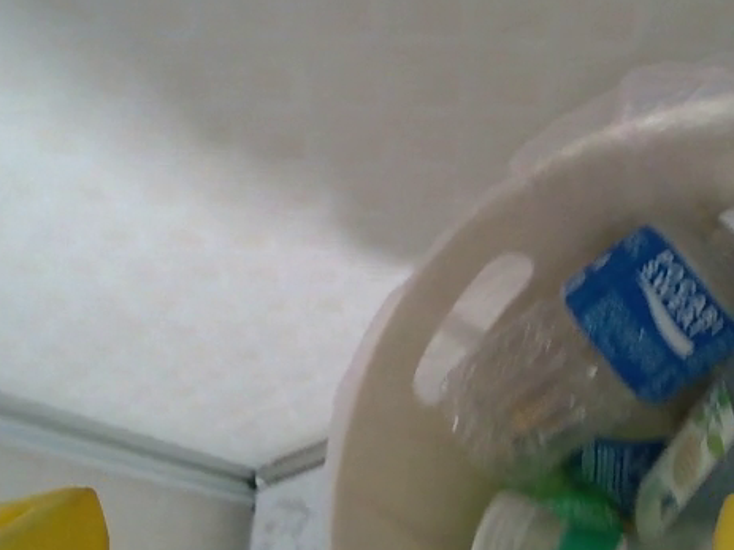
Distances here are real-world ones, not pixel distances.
Please determine how far apart point (145, 27) and point (271, 214) are. Answer in a sentence.
Answer:
In the real scene, point (145, 27) and point (271, 214) are separated by 0.155 m, point to point.
Please determine how far apart point (668, 249) and point (657, 13) are. Answer in a sentence.
Answer:
In the real scene, point (668, 249) and point (657, 13) are separated by 0.158 m, point to point.
Please determine how far apart point (536, 504) and point (59, 8) are. Answer in a sentence.
Answer:
In the real scene, point (536, 504) and point (59, 8) are separated by 0.326 m, point to point.
What distance separates point (278, 507) from the camera? Tell me briefly.
Answer:
The range from the camera to point (278, 507) is 0.813 m.
